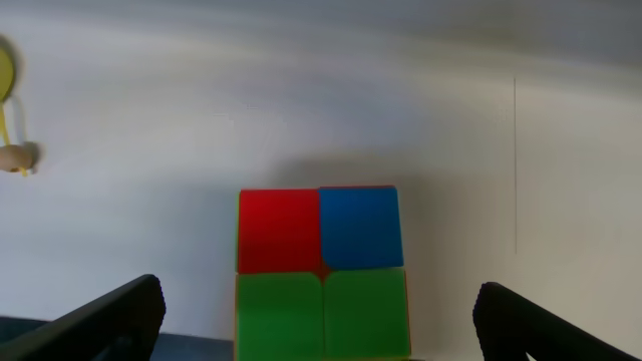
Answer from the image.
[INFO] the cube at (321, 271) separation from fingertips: 0.4 centimetres
